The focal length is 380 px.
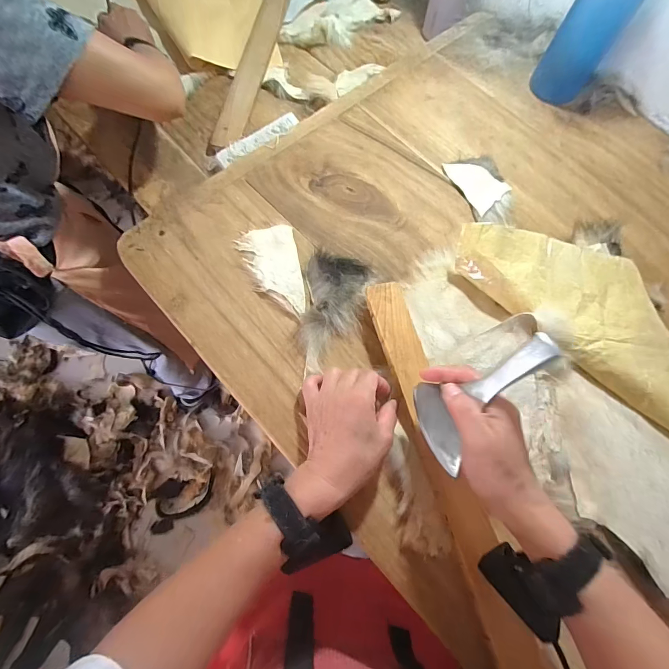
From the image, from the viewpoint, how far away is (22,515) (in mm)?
1164

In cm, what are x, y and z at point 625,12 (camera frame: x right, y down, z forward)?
(39.3, -43.4, 51.0)

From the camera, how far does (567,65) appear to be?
1.896ft

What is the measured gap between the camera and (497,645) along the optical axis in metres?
0.337

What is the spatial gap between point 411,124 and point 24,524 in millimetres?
1522

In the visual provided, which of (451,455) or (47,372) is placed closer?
(451,455)

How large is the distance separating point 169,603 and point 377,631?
1.344ft

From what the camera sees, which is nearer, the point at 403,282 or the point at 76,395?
the point at 403,282

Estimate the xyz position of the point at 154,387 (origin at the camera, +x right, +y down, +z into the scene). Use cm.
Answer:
(-67.6, 19.8, 142.1)

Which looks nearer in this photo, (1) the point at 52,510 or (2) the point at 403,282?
(2) the point at 403,282

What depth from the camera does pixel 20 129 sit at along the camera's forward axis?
46.8cm

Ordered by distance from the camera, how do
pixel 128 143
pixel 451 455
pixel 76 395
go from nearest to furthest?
1. pixel 451 455
2. pixel 128 143
3. pixel 76 395

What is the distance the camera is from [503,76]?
631 mm

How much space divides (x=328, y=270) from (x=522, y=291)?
233 mm

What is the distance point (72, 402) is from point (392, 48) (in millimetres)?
1477

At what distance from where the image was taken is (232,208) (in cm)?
52.2

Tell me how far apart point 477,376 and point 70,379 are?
1.560m

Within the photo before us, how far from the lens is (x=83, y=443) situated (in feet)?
4.242

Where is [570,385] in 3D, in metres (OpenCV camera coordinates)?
(0.274, 0.060, 0.438)

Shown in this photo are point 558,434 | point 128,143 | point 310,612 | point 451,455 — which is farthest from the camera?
point 128,143

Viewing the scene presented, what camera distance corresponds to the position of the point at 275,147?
55.7 centimetres

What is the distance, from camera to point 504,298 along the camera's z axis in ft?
1.499

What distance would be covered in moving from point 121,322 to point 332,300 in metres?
0.546
